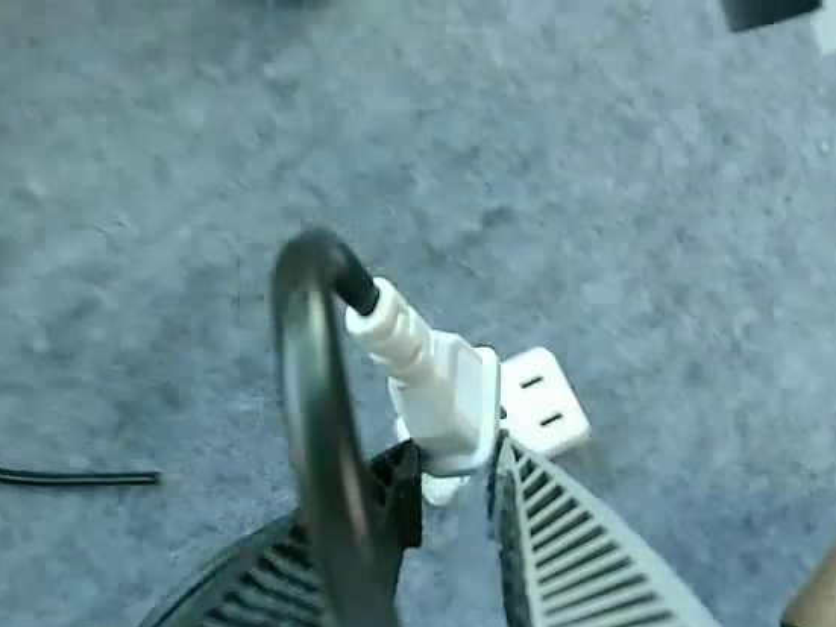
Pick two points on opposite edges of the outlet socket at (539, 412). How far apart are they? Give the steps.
Actual size ≈ 3.1 cm
Edge pixels: (511, 358), (561, 454)
Size in pixels = √((561 − 511)² + (454 − 358)²) = 108 px
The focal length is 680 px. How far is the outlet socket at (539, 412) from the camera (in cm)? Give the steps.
Depth = focal length × actual size ÷ size in pixels = 680 × 3.1 ÷ 108 = 19.5 cm
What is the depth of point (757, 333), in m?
0.21
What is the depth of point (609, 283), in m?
0.21
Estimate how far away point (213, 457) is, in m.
0.20
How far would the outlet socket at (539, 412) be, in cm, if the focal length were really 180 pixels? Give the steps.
Depth = focal length × actual size ÷ size in pixels = 180 × 3.1 ÷ 108 = 5.2 cm
